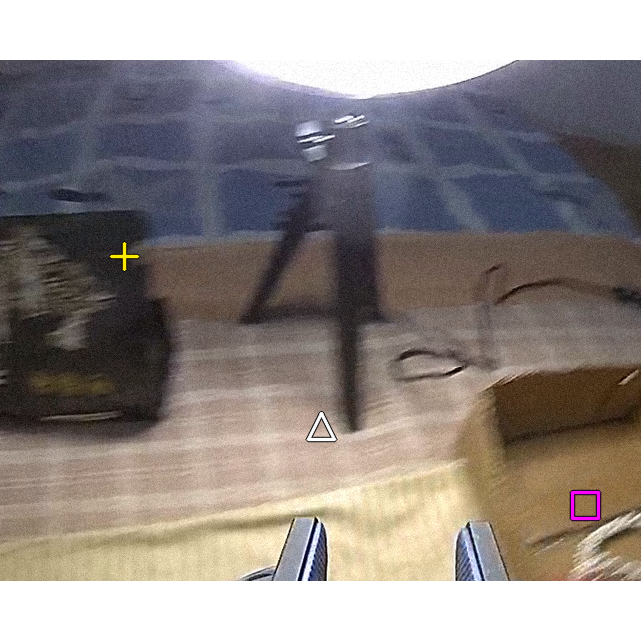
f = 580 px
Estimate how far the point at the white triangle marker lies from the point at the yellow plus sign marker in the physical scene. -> 17.4 centimeters
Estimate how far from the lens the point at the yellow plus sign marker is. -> 31.5 centimeters
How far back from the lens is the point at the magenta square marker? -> 35.1 centimeters
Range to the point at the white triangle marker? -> 39.4 centimeters
